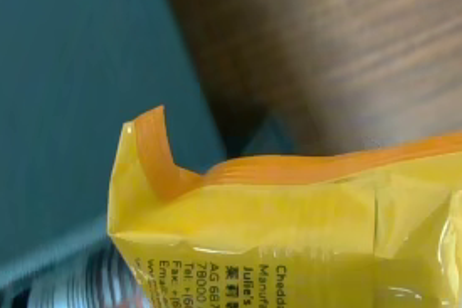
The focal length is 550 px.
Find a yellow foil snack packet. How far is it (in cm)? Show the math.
Position in the image: (298, 254)
Edges: (143, 287), (460, 304)
Size in the image = sqrt((460 - 143)^2 + (304 - 287)^2) = 317 px
True size ≈ 4.5 cm
Depth = focal length * true size / size in the image = 550 * 4.5 / 317 = 7.8 cm
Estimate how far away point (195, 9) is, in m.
0.21
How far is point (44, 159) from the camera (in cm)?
15.6
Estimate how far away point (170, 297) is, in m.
0.08
